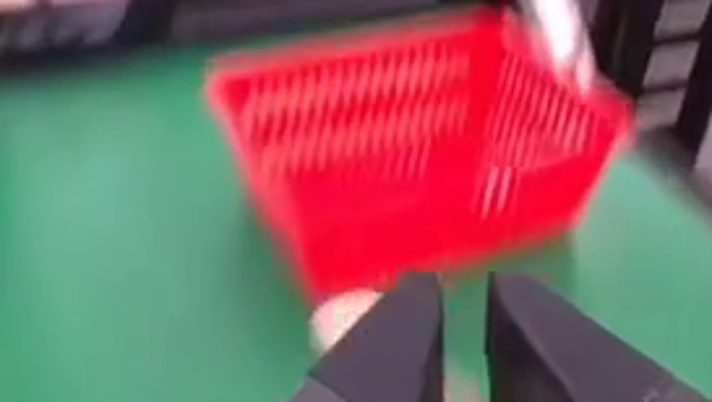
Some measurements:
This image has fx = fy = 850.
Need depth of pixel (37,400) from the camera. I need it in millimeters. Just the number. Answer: 295
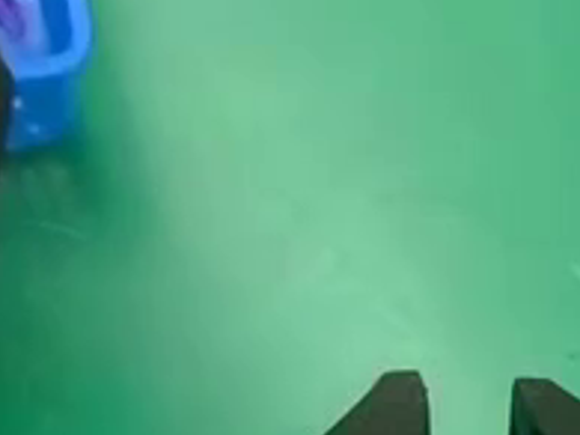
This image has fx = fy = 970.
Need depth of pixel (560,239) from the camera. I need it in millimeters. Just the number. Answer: 238
